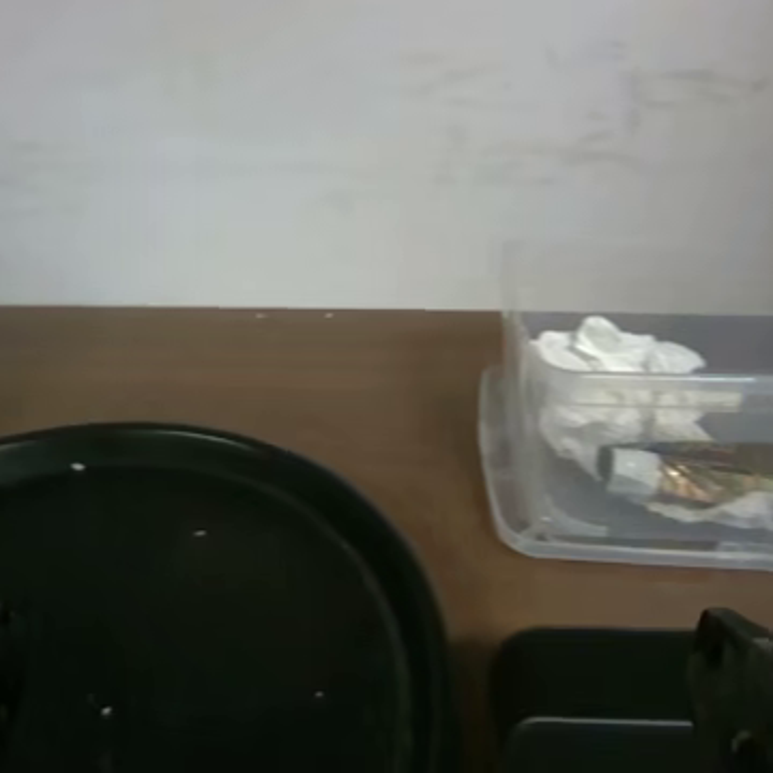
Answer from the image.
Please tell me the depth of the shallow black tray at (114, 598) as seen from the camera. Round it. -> About 33 centimetres.
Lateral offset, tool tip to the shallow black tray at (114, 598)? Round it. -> 11 centimetres left.
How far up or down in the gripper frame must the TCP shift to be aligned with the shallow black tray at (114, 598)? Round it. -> 16 centimetres down.
